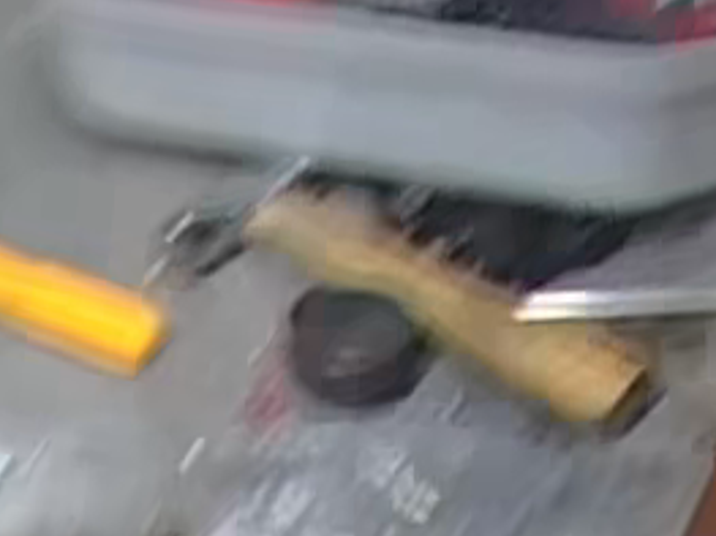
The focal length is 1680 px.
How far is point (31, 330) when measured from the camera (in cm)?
51.0

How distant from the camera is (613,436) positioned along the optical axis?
18.39 inches

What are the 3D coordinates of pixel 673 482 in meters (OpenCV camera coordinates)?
(0.083, 0.057, 0.460)

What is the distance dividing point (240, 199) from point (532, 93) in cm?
11.9

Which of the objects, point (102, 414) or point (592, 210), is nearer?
point (102, 414)

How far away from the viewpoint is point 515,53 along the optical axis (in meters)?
0.499

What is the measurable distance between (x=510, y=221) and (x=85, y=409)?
5.87 inches

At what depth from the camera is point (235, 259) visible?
1.743ft

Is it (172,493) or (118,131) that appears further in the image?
(118,131)

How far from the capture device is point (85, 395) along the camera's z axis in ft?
1.606

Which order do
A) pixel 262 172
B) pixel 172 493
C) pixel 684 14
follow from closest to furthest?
pixel 172 493 → pixel 262 172 → pixel 684 14

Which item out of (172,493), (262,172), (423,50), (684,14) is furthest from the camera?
(684,14)

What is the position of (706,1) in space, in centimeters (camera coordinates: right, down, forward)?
(13.2, -10.2, 65.4)

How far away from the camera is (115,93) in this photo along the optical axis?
1.886 ft

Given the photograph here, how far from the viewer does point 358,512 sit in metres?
0.441

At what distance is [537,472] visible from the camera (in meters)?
0.460

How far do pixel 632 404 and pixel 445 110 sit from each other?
0.109 meters

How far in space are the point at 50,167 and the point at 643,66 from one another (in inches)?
8.31

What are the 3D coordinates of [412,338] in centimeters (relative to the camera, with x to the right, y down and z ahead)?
(1.5, 2.0, 49.0)

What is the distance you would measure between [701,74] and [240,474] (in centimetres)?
18.2

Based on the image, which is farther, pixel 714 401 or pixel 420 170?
pixel 420 170

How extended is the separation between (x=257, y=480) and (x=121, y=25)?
172mm

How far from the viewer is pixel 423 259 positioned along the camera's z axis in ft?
1.707
